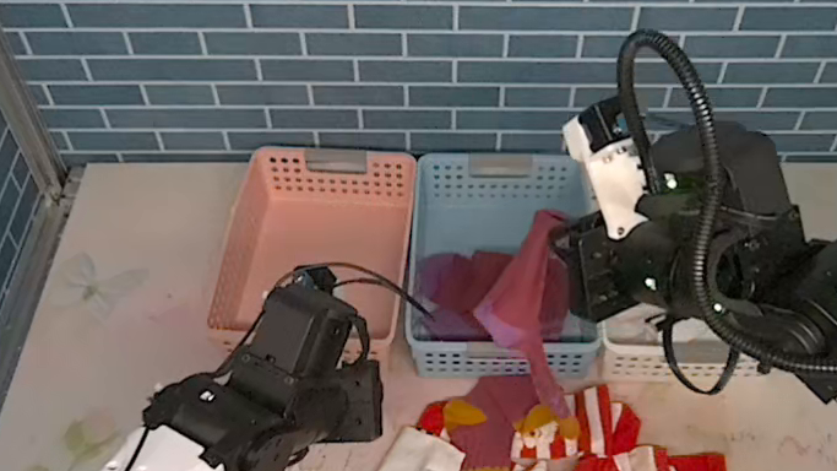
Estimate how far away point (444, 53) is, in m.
1.118
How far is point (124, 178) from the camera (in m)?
1.251
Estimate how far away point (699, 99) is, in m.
0.479
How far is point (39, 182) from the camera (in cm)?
124.3
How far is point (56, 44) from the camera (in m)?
1.108
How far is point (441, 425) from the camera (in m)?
0.983
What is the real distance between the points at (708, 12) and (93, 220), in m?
0.827
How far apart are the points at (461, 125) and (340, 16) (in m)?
0.230
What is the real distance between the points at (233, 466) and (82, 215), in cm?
75.7
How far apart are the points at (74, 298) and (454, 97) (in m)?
0.535
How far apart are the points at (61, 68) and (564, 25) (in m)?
0.627
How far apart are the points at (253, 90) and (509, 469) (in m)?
0.584
